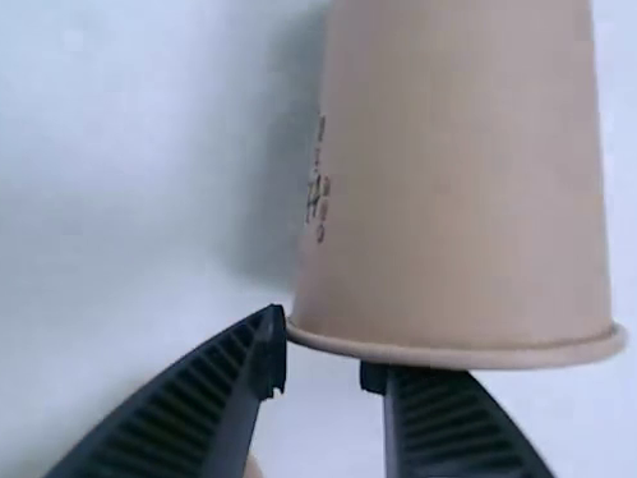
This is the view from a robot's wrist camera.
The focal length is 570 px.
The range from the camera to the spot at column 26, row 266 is 155 mm.
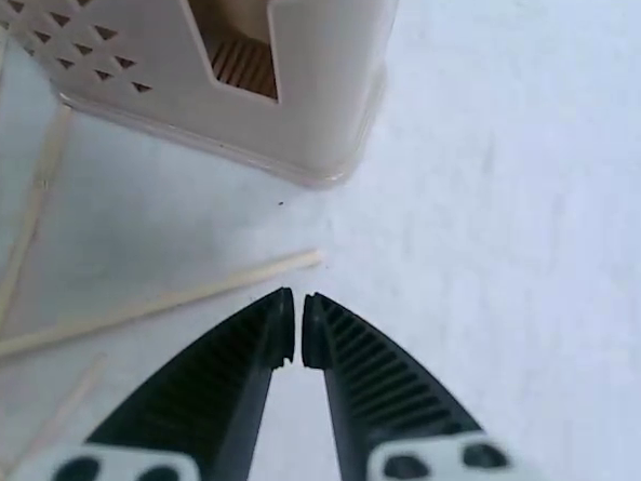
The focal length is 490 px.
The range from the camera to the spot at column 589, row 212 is 211 mm.
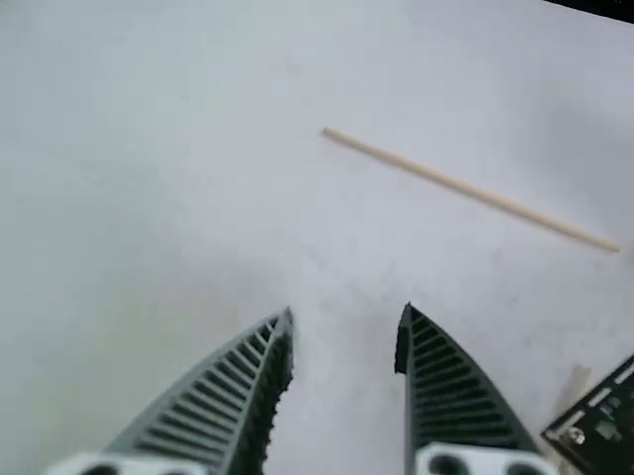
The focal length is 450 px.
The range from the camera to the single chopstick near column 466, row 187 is 270 mm.
